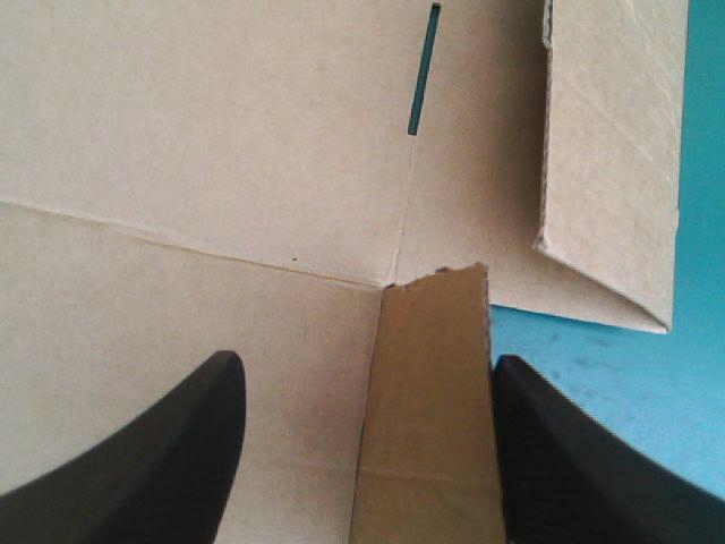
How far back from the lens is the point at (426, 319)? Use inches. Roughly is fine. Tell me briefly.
From where the picture was taken, the point at (426, 319) is about 6 in away.
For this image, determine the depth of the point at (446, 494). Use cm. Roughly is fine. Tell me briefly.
Seen from the camera, the point at (446, 494) lies at a depth of 12 cm.
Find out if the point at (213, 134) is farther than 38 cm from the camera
no
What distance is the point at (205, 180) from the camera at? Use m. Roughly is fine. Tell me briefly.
Measured from the camera, the point at (205, 180) is 0.20 m away.
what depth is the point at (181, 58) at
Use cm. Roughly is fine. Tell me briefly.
Measured from the camera, the point at (181, 58) is 21 cm away.
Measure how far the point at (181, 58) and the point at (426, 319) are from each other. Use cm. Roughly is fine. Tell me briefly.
Going straight from the point at (181, 58) to the point at (426, 319) covers 13 cm.
